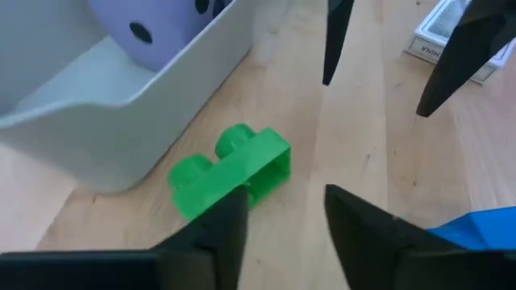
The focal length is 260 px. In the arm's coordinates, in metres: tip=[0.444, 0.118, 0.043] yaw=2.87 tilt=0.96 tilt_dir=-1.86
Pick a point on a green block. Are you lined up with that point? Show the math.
Green block: pixel (230, 168)
Going straight down, the gripper lands at: (278, 224)
Offset right in the image ≈ -0.025 m
Offset up in the image ≈ 0.018 m
Image right, in the arm's axes = (cos(yaw), sin(yaw)) = (cos(2.87), sin(2.87)) = (-0.963, 0.268)
Image up, in the arm's axes = (-sin(yaw), cos(yaw)) = (-0.268, -0.963)
Move = offset right × image right + offset up × image up = -0.025 × (-0.963, 0.268) + 0.018 × (-0.268, -0.963) = (0.019, -0.024) m
Target = tip + move = (0.444, 0.118) + (0.019, -0.024) = (0.463, 0.094) m
Distance to move = √(0.019² + (-0.024)²) = 0.031 m
Lined up (within 0.02 m)? 0.031 ≥ 0.02, so no
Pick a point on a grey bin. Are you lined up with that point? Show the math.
Grey bin: pixel (121, 121)
Going straight down, the gripper lands at: (278, 224)
Offset right in the image ≈ -0.074 m
Offset up in the image ≈ 0.032 m
Image right, in the arm's axes = (cos(yaw), sin(yaw)) = (cos(2.87), sin(2.87)) = (-0.963, 0.268)
Image up, in the arm's axes = (-sin(yaw), cos(yaw)) = (-0.268, -0.963)
Move = offset right × image right + offset up × image up = -0.074 × (-0.963, 0.268) + 0.032 × (-0.268, -0.963) = (0.063, -0.051) m
Target = tip + move = (0.444, 0.118) + (0.063, -0.051) = (0.507, 0.067) m
Distance to move = √(0.063² + (-0.051)²) = 0.081 m
Lined up (within 0.02 m)? 0.081 ≥ 0.02, so no
